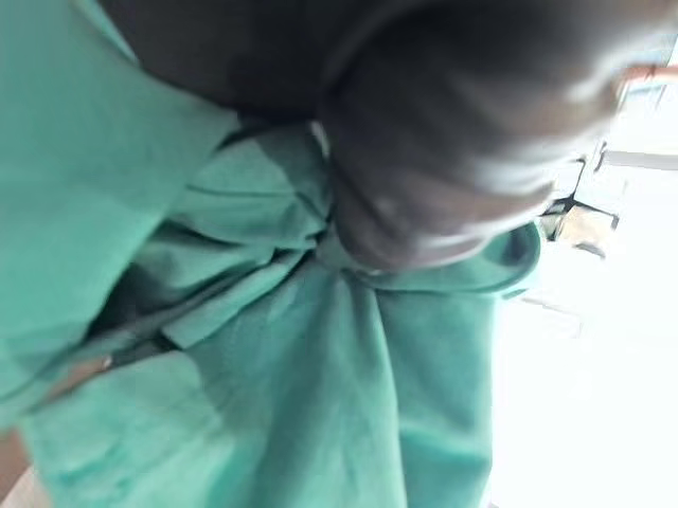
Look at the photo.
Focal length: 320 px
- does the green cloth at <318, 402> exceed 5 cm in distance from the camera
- Yes
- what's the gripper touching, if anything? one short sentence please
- the dark gripper is pressed against some bunched-up fabric.
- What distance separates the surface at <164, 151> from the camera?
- 7.0 cm
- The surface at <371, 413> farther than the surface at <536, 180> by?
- 2.6 cm
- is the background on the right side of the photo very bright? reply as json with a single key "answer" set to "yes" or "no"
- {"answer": "yes"}
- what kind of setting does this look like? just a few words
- a bright indoor room
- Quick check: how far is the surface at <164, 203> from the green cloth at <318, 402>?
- 6.2 cm
